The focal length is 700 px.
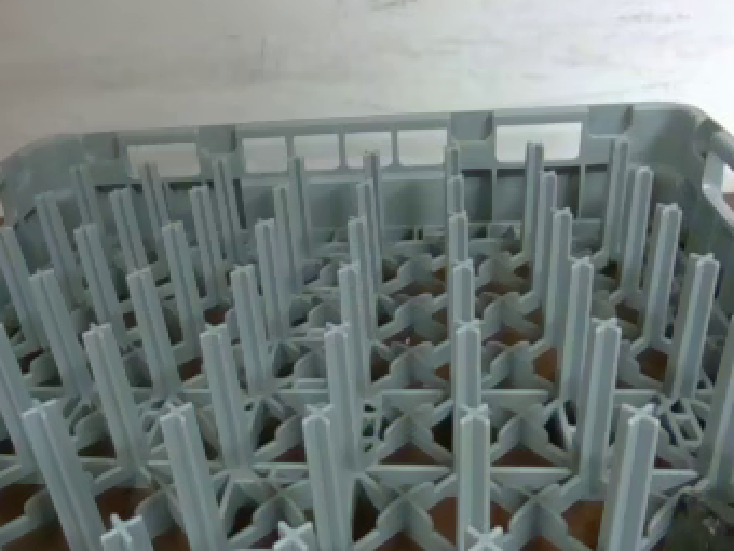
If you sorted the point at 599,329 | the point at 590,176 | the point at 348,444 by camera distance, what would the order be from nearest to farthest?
the point at 599,329 < the point at 348,444 < the point at 590,176

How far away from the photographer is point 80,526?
0.954 ft

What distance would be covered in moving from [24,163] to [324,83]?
9.89 inches

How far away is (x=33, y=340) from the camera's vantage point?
0.461m

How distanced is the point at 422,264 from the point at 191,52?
11.08 inches

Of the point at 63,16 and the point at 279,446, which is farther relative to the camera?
the point at 63,16

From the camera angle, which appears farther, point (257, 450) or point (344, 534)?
point (257, 450)

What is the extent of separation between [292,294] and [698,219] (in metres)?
0.271

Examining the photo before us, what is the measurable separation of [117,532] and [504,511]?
176mm

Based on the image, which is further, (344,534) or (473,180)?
(473,180)

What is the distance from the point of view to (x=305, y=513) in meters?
0.319

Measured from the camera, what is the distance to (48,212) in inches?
21.38

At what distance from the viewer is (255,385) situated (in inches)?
15.40

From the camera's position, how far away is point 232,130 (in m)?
0.558

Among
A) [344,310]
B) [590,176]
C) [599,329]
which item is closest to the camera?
[599,329]

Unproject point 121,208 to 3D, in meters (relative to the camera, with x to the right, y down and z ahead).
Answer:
(-0.200, -0.054, 0.563)

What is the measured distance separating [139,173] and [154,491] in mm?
305

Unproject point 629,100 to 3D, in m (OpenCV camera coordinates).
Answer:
(0.213, -0.142, 0.583)

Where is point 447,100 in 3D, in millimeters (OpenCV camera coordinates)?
(67, -147, 598)

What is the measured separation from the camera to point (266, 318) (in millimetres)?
433

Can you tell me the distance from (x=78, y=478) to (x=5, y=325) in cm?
24.2

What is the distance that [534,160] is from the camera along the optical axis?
50.0 centimetres

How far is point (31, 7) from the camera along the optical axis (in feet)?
1.938
